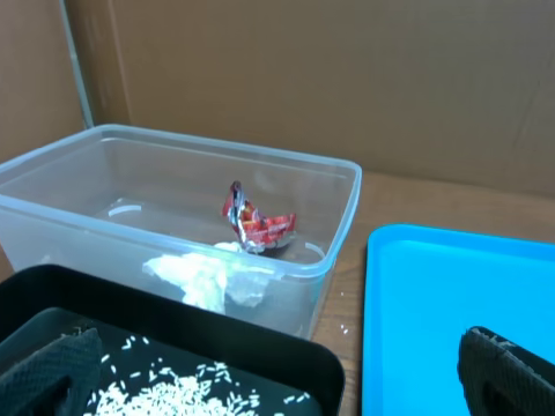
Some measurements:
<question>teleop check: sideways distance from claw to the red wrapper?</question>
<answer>left by 1.6 cm</answer>
